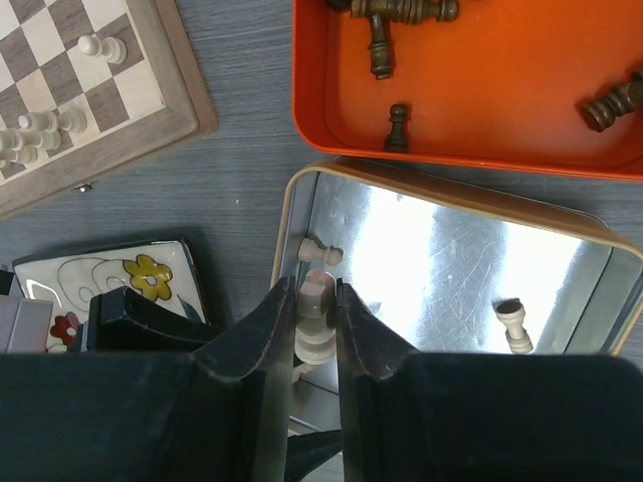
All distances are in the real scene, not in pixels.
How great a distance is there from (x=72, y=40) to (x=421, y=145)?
25.1cm

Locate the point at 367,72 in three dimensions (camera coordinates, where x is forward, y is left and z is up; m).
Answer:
(0.238, -0.027, 0.102)

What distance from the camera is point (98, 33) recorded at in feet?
0.867

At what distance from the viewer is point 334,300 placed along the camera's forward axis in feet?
0.455

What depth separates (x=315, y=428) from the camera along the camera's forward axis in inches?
12.91

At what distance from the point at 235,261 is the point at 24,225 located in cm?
23.5

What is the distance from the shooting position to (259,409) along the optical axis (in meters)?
0.052

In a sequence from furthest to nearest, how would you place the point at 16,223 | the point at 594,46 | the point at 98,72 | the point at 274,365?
the point at 16,223
the point at 98,72
the point at 594,46
the point at 274,365

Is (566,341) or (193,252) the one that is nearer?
(566,341)

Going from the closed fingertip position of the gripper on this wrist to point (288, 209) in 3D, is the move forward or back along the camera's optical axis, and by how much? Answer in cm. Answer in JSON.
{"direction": "forward", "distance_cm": 7.3}

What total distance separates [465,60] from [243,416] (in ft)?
0.747

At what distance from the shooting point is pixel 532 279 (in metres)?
0.240

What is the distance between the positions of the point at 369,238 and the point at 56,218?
29.6 cm

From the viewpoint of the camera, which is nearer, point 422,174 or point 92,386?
point 92,386

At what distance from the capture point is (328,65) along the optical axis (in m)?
0.243

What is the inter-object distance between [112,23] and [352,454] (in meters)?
0.301

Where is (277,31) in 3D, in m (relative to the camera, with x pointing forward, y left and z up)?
(0.251, 0.029, 0.134)

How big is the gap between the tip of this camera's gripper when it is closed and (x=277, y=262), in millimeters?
88

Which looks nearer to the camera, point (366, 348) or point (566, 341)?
point (366, 348)

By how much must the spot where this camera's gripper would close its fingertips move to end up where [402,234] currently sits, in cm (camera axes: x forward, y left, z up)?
(10.9, -5.5, 2.2)

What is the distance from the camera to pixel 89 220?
35.0cm

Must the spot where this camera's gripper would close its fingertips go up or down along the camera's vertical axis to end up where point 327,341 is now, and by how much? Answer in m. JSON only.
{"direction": "down", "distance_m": 0.019}

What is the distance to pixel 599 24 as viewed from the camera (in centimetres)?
19.6

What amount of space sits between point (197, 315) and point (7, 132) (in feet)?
0.604

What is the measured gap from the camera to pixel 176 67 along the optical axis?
0.834 ft

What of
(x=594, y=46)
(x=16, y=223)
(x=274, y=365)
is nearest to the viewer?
(x=274, y=365)

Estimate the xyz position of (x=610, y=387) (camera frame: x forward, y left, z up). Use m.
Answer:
(0.033, -0.024, -0.012)
